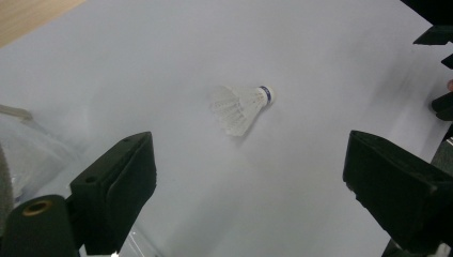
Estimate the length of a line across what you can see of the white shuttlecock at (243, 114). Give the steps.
True size ≈ 5.7 cm
Edge pixels: (243, 88), (244, 133)
Size in pixels = √((244 − 243)² + (133 − 88)²) = 45 px
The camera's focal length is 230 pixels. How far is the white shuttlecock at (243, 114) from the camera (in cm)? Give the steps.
Depth = focal length × true size ÷ size in pixels = 230 × 5.7 ÷ 45 = 29.1 cm
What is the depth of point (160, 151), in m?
0.270
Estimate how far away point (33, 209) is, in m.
0.061
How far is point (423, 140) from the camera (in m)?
0.336
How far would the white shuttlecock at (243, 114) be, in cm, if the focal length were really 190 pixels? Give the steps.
Depth = focal length × true size ÷ size in pixels = 190 × 5.7 ÷ 45 = 24.1 cm
